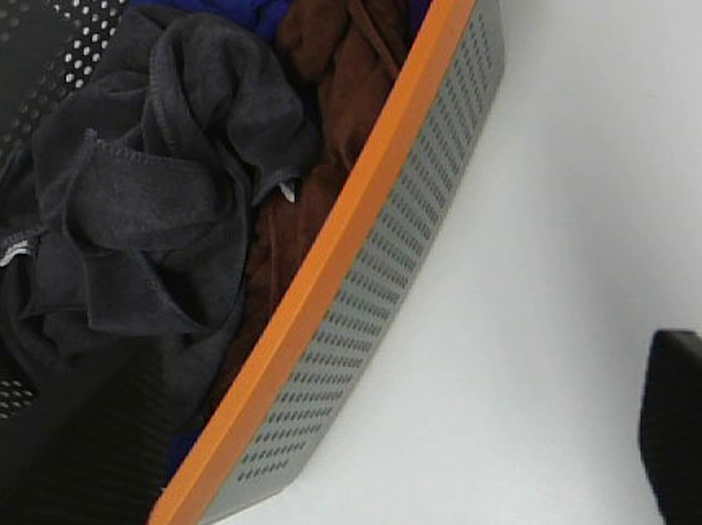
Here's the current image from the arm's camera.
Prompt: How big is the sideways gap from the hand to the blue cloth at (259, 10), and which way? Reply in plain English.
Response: The TCP must translate sideways to align with the blue cloth at (259, 10), by 8.0 cm to the left.

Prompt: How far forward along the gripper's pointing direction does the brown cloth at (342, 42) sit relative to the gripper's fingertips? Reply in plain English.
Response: The along-axis distance from the fingertips to the brown cloth at (342, 42) works out to 36.8 cm.

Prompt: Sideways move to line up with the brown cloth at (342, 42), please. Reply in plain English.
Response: The lateral offset of the brown cloth at (342, 42) from the gripper fingertips is 3.0 cm to the left.

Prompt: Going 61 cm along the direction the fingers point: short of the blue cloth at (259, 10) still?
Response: nope

